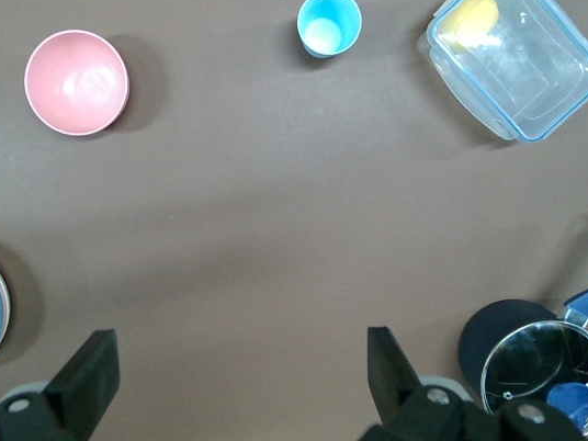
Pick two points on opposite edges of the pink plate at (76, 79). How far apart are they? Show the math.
Real size ≈ 13.5 cm
Opposite edges: (40, 118), (112, 47)
Size in the image = √((112 − 40)² + (118 − 47)²) = 101 px
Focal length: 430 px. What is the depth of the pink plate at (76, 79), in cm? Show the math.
Depth = focal length × real size / size in the image = 430 × 13.5 / 101 = 57.5 cm
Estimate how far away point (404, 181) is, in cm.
60.5
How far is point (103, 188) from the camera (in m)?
0.61
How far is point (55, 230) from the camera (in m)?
0.62
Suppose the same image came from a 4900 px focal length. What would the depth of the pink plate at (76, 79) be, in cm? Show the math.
Depth = focal length × real size / size in the image = 4900 × 13.5 / 101 = 655.0 cm
